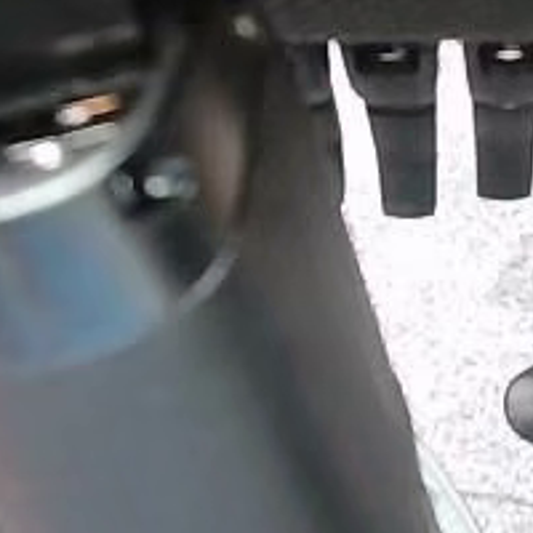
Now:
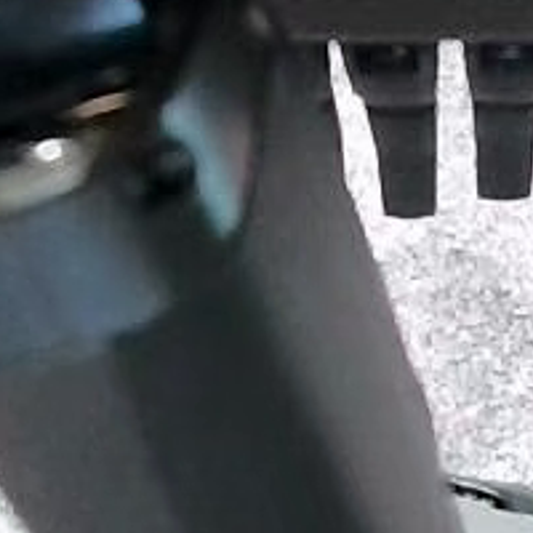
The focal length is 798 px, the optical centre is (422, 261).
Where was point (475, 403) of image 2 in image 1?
out of view
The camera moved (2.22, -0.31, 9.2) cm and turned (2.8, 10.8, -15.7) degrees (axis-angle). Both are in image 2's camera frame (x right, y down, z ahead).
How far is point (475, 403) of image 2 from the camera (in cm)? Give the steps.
Same point in image 1: out of view, so can't triangulate
Depth by eye ≈ 48.9 cm
